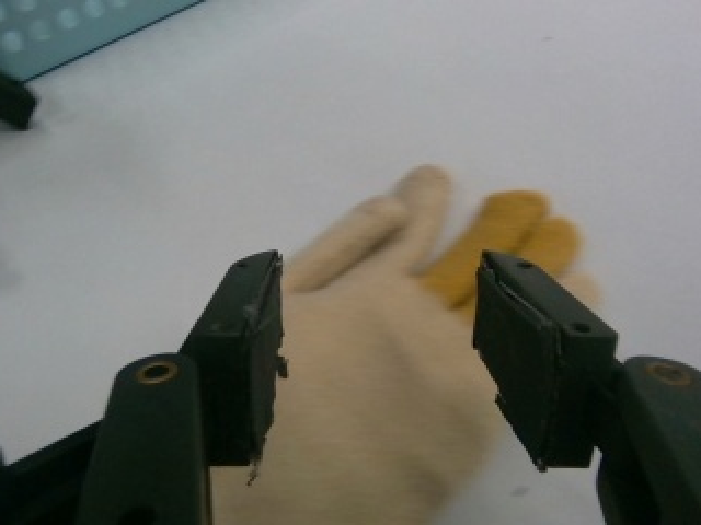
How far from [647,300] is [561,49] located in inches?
6.26

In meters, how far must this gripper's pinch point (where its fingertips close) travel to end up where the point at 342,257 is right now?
0.063

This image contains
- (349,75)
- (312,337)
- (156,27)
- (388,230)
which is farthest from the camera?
(156,27)

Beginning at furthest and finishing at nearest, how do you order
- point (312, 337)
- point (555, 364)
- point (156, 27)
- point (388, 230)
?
1. point (156, 27)
2. point (388, 230)
3. point (312, 337)
4. point (555, 364)

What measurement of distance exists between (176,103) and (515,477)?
8.78 inches

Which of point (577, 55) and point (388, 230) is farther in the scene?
point (577, 55)

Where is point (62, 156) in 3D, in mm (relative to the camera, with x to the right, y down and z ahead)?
(-136, -50, 219)

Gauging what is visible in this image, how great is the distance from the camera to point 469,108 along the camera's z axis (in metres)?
0.233

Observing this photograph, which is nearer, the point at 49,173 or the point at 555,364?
the point at 555,364

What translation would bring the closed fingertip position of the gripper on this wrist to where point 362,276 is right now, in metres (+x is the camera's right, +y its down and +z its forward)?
(-0.002, -0.001, 0.057)

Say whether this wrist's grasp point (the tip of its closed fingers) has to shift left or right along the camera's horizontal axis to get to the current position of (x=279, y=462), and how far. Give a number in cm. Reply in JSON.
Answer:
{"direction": "left", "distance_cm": 2.6}

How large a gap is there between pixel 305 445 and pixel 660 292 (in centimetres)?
13.6

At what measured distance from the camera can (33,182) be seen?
0.690 ft

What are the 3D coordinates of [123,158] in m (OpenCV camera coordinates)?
(-0.106, -0.048, 0.218)

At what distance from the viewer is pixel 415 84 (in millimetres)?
246

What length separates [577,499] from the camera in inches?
5.28

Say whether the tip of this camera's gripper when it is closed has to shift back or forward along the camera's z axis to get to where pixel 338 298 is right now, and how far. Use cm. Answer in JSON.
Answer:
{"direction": "forward", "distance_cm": 5.1}

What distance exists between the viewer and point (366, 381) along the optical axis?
0.148 m

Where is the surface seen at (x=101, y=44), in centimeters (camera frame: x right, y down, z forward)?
(-14.3, -12.6, 26.9)

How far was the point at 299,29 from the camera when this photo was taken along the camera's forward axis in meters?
0.277

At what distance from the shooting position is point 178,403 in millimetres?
61

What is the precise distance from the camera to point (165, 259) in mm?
185

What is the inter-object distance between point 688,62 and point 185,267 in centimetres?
27.4

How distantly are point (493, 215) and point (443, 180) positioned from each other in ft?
0.096

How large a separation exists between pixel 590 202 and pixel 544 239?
0.037 metres

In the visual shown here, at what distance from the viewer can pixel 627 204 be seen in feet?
0.644

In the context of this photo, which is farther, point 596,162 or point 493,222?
point 596,162
